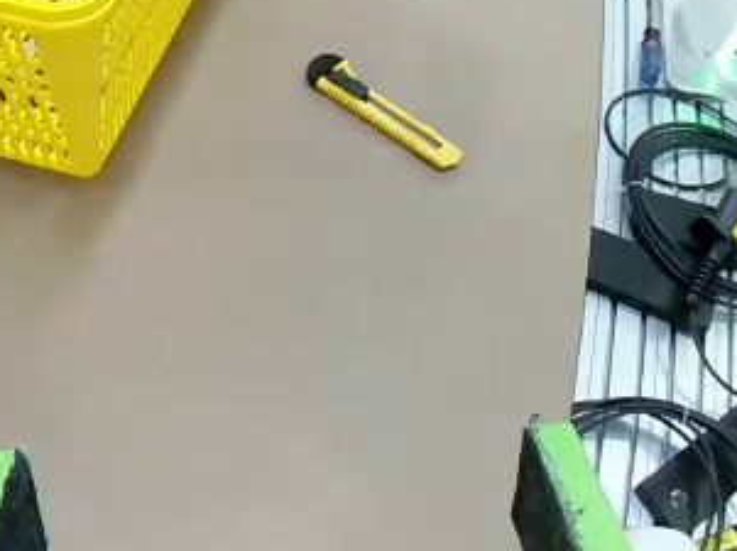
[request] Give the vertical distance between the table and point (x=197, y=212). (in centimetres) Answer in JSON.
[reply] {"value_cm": 0.0}
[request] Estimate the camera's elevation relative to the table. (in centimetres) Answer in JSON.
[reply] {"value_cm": 48.7}
